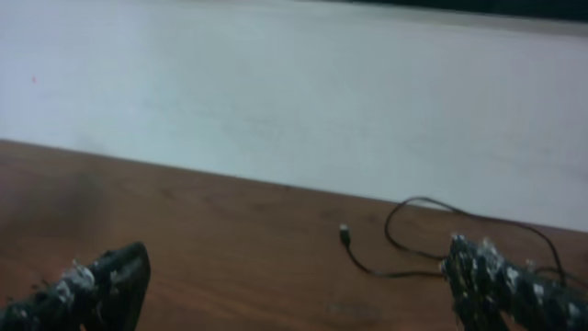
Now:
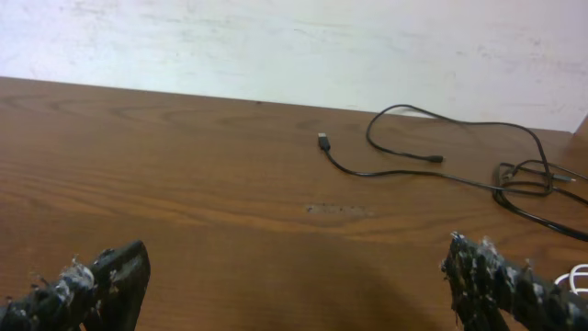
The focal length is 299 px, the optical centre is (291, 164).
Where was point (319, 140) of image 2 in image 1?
[340, 233]
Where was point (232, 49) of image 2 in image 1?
[269, 141]
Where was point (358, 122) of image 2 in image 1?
[379, 213]
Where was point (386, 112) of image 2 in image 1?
[406, 204]
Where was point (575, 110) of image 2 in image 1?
out of view
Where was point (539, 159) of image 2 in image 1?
[555, 267]
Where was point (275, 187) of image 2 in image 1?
[299, 282]
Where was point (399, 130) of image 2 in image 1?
[416, 223]
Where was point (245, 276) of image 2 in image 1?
out of view
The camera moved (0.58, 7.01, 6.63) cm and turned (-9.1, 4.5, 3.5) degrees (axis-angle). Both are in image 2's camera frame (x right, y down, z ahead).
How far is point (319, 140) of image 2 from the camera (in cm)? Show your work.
In image 1: (340, 233)
Lens distortion: small
Corrected for the turn = (340, 233) rotated by (9.1, -4.5, -3.5) degrees = (318, 182)
Shift in y = 182 - 140 = 42 px
Pixels from centre = 182 - 164 = 18 px
Depth = (focal length * move down - pixels from centre * move ahead) / shift = (299 * 7.01 - 18 * 6.63) / 42 = (2095.99 - 119.34) / 42 = 1976.65 / 42 = 47.1 cm
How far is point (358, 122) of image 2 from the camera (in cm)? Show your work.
In image 1: (379, 213)
Lens distortion: small
Corrected for the turn = (379, 213) rotated by (9.1, -4.5, -3.5) degrees = (354, 160)
Shift in y = 160 - 122 = 38 px
Pixels from centre = 160 - 164 = -4 px
Depth = (focal length * move down - pixels from centre * move ahead) / shift = (299 * 7.01 - (-4) * 6.63) / 38 = (2095.99 - (-26.52)) / 38 = 2122.51 / 38 = 55.9 cm
